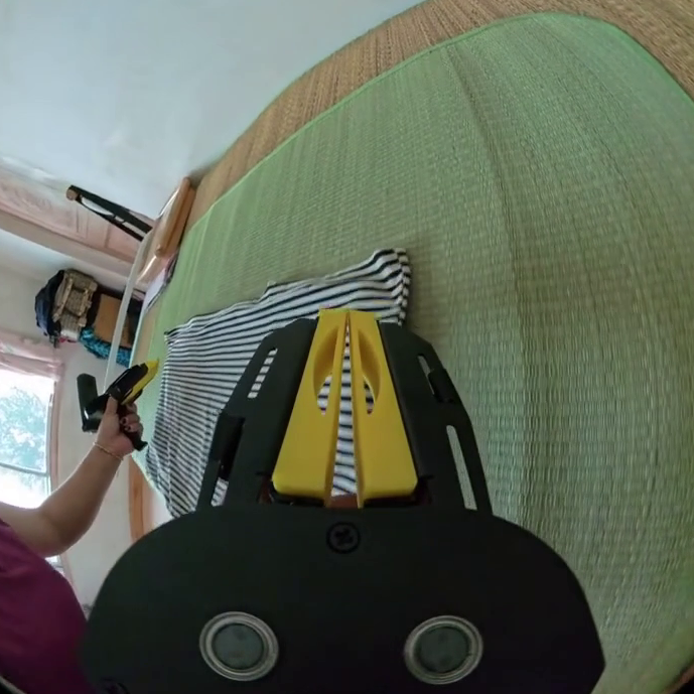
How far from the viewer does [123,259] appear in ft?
6.683

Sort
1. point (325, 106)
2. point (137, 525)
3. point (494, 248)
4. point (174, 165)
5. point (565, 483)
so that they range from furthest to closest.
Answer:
point (137, 525) > point (174, 165) > point (325, 106) > point (494, 248) > point (565, 483)

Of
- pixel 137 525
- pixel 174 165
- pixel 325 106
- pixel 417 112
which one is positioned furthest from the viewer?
pixel 137 525

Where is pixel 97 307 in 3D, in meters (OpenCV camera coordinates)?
(-2.553, -0.336, 2.185)

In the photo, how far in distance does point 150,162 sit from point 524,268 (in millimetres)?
1484

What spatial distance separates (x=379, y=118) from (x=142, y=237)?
171.7cm

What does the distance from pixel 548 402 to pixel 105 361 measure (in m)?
4.083

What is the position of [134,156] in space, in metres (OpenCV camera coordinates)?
(-0.975, -0.837, 0.868)

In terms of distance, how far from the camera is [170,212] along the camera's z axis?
97.3 cm

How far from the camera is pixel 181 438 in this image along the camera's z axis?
532 mm

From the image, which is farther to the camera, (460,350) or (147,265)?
(147,265)

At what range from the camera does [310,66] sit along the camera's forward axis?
591 mm

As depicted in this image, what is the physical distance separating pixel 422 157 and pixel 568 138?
0.560 feet

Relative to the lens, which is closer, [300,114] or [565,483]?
[565,483]

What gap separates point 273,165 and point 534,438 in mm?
689

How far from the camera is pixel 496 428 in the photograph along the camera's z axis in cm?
19.2

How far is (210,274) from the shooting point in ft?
2.146

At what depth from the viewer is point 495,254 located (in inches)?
8.46

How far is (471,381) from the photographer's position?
21.3 cm

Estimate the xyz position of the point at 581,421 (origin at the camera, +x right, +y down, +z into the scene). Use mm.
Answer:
(161, 55, 153)

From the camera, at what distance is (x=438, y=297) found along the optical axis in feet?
0.806

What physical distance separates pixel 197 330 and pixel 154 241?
85.2 cm

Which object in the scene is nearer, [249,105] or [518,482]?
[518,482]
